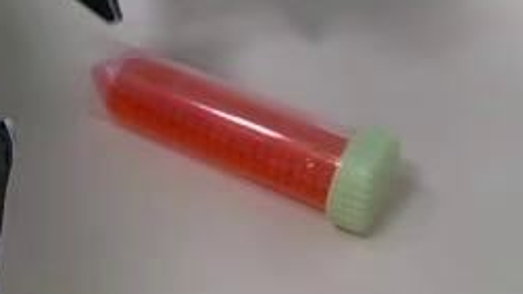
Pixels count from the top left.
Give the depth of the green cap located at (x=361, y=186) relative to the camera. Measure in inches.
10 inches or so.
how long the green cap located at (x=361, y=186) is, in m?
Probably 0.03 meters.
